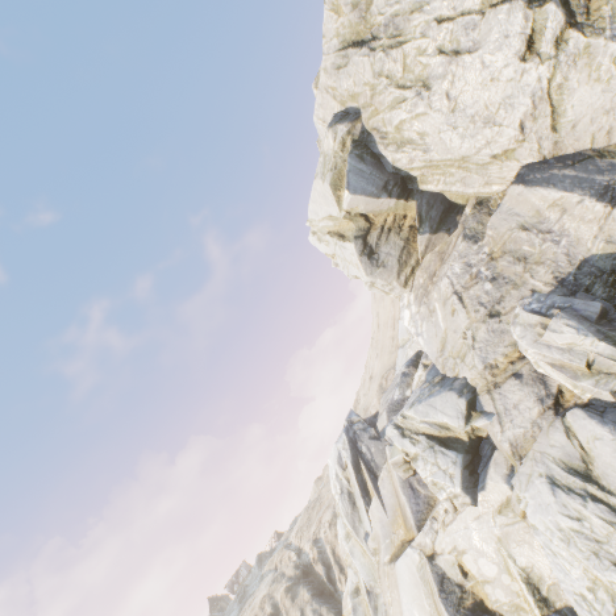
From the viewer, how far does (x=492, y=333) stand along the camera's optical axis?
1658 centimetres

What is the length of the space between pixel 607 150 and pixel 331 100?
44.5 feet

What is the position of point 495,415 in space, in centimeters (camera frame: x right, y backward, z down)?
(687, -1538, 399)

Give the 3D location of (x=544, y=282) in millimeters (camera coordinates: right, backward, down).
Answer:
(8323, -15319, -818)

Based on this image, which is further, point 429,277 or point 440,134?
point 429,277

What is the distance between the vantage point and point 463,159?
18343 mm

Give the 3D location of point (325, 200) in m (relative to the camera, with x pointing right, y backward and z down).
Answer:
(1.00, -24.62, -5.95)

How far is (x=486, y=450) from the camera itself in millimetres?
16001

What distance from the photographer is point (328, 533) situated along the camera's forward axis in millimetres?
33663

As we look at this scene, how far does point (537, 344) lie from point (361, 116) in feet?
47.1

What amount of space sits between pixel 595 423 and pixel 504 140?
10.7 meters

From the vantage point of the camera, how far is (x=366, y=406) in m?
52.7

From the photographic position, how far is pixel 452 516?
1649cm

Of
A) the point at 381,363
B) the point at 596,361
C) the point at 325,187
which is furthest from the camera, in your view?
the point at 381,363

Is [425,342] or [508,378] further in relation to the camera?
[425,342]

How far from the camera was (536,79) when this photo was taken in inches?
591

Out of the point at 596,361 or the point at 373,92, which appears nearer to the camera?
the point at 596,361

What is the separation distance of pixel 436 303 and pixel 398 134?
7.95 metres

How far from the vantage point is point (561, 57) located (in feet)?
46.9

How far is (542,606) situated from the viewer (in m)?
12.4

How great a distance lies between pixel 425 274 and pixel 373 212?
4277 millimetres

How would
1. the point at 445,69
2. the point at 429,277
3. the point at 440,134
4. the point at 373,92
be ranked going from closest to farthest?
the point at 445,69, the point at 440,134, the point at 373,92, the point at 429,277

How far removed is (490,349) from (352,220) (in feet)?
35.4
